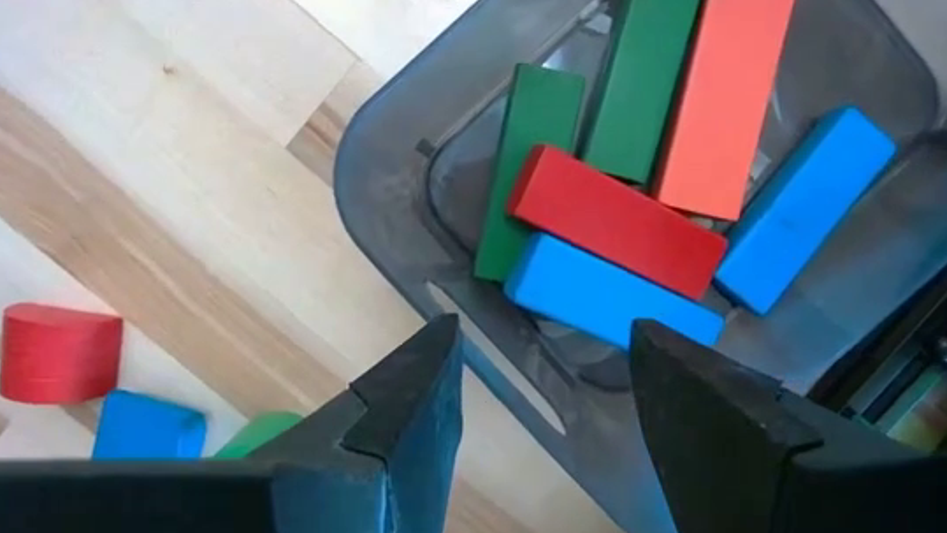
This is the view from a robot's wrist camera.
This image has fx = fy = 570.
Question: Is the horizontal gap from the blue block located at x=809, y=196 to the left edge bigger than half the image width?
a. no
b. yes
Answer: b

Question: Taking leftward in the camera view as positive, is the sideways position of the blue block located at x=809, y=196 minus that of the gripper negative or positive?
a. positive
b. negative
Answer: b

